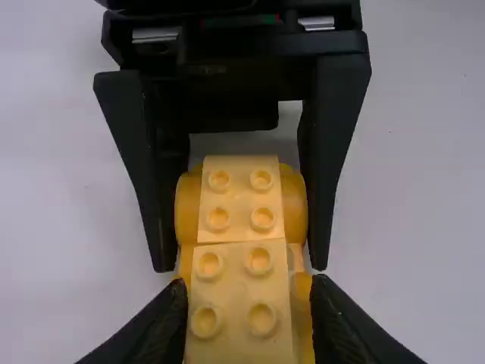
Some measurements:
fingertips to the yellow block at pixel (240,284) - 0.4 centimetres
